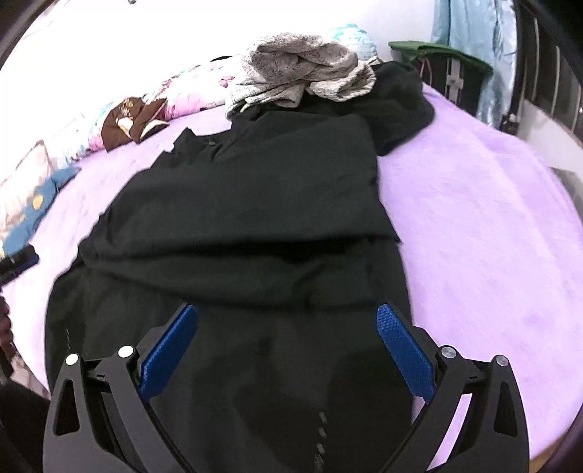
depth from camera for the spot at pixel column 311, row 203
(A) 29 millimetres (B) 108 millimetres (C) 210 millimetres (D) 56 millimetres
C
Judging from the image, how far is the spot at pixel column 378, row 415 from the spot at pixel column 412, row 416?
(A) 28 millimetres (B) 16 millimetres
A
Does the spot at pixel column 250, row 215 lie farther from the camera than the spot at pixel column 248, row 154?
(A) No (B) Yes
A
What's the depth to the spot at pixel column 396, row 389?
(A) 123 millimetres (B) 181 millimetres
A
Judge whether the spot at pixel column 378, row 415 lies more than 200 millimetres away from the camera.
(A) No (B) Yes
A
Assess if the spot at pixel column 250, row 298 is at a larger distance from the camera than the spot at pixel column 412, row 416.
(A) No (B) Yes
B
